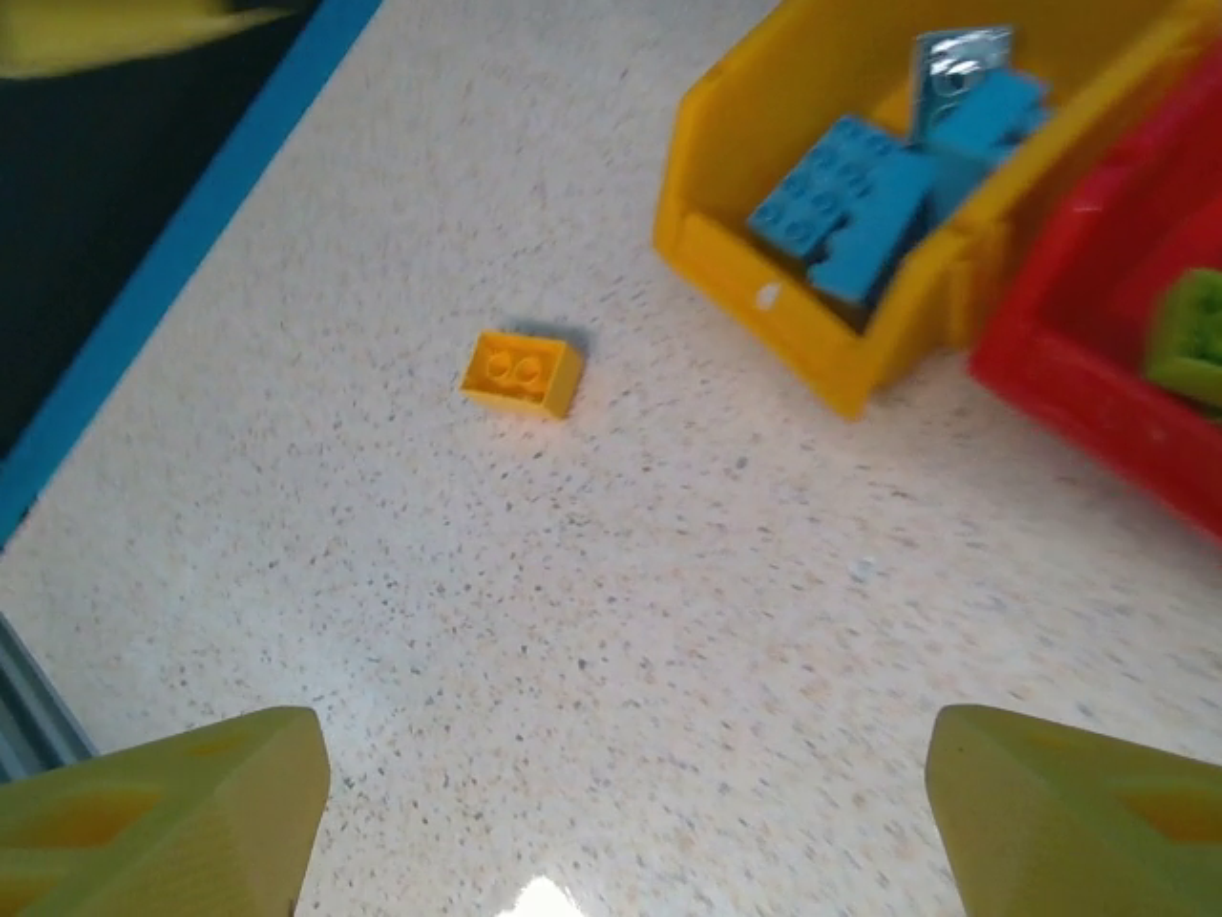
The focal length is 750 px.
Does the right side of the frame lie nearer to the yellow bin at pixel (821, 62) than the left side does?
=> yes
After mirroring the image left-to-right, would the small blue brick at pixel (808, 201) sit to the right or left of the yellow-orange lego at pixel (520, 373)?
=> left
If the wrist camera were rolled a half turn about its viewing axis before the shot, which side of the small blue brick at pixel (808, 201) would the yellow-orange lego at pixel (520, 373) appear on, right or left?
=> right
